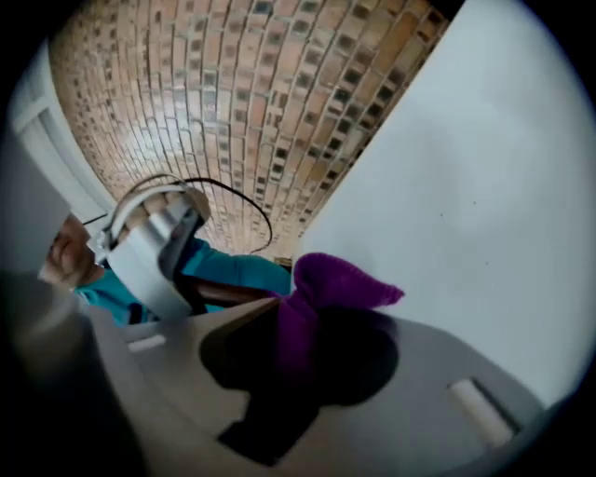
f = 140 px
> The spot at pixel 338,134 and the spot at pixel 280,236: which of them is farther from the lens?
the spot at pixel 280,236
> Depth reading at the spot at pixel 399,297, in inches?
3.8 in
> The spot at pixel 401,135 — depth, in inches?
4.5 in
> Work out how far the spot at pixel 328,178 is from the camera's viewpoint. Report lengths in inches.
23.9 in
